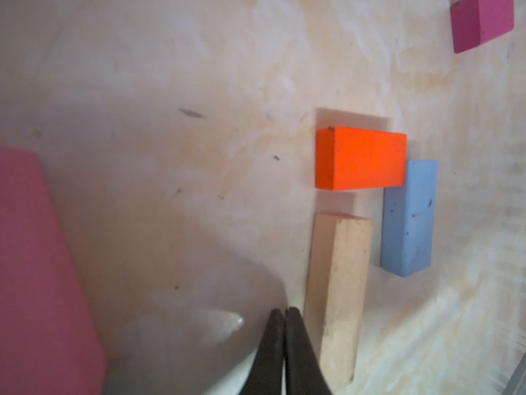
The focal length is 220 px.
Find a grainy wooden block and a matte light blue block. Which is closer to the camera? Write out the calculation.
Grainy wooden block: pixel (341, 235), depth ~ 9.3 cm
Matte light blue block: pixel (409, 200), depth ~ 11.6 cm
Depths: 9.3 < 11.6
Closer: grainy wooden block
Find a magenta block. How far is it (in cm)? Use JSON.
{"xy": [481, 19], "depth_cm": 13.9}
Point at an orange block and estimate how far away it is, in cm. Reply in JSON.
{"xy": [361, 158], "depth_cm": 9.6}
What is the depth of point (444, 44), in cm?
14.6
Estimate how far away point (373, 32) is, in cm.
11.0
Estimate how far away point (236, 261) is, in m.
0.085
